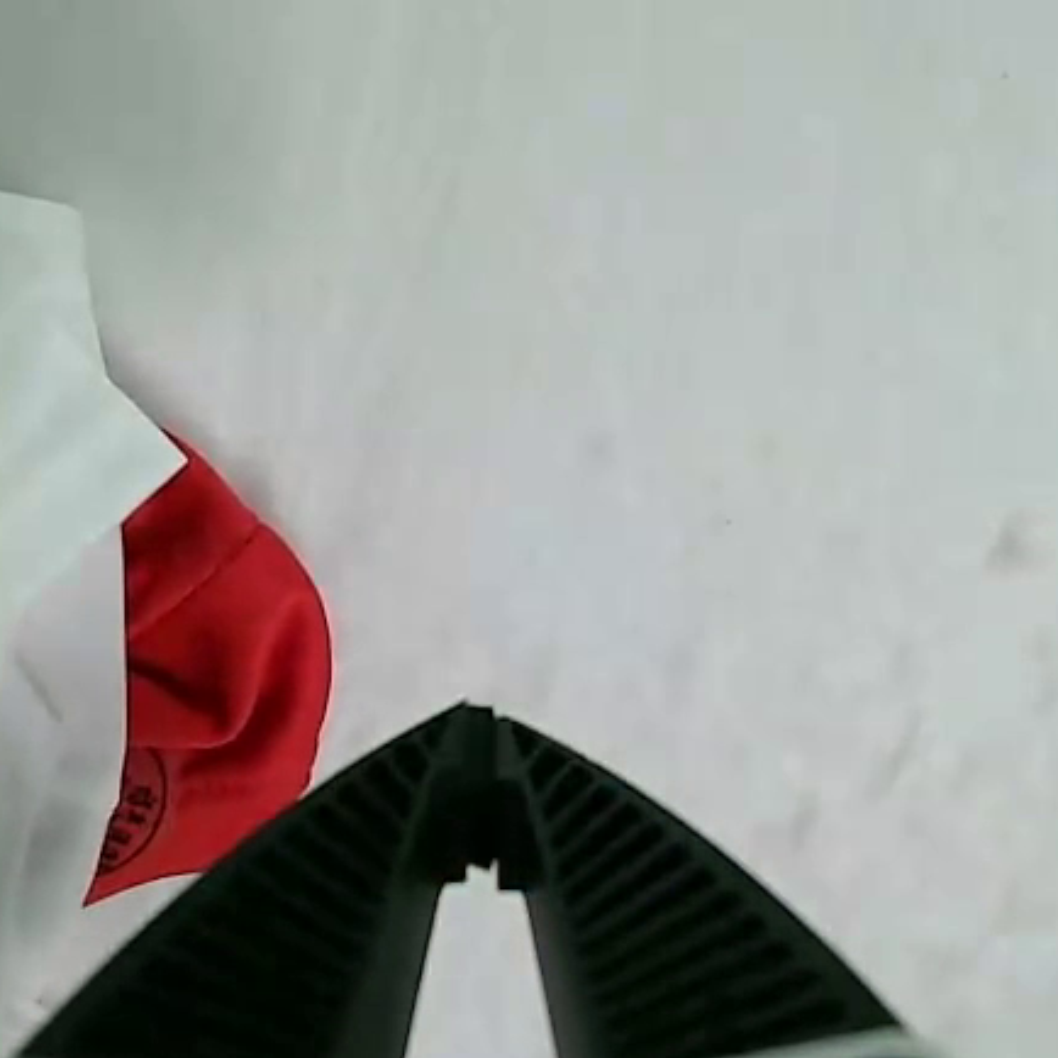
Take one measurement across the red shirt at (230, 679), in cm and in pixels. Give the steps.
True size ≈ 3.6 cm
Opposite edges: (125, 669), (329, 689)
Size in the image = √((329 − 125)² + (689 − 669)²) = 205 px
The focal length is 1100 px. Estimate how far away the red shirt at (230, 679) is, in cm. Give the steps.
Depth = focal length × true size / size in the image = 1100 × 3.6 / 205 = 19.3 cm
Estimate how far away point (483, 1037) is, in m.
0.238
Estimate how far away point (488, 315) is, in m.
0.198
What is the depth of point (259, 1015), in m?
0.085
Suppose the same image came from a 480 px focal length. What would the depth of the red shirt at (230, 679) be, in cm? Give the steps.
Depth = focal length × true size / size in the image = 480 × 3.6 / 205 = 8.4 cm
